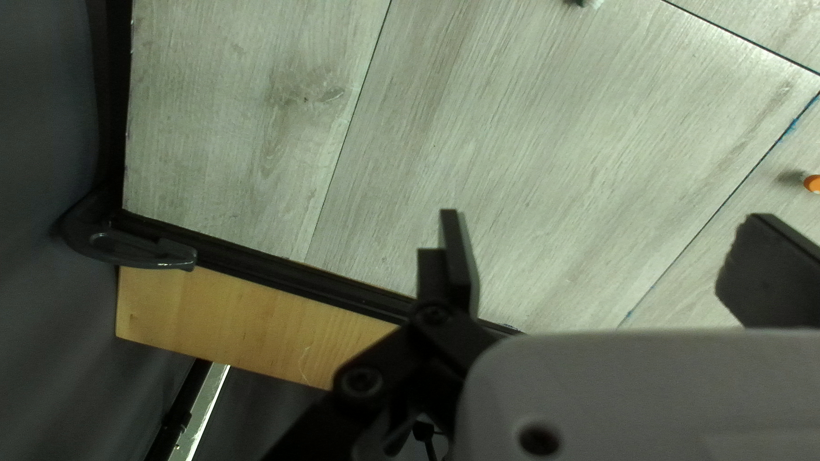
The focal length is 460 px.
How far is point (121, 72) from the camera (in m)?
0.33
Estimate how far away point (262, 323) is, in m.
0.46
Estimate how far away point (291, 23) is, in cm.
31.0
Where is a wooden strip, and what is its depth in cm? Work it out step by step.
Location: (249, 66)
Edges: (129, 118), (346, 129)
Size in the image = sqrt((346 - 129)**2 + (129 - 118)**2) = 217 px
Physical size ~ 16.2 cm
Depth = focal length * physical size / size in the image = 460 * 16.2 / 217 = 34.3 cm
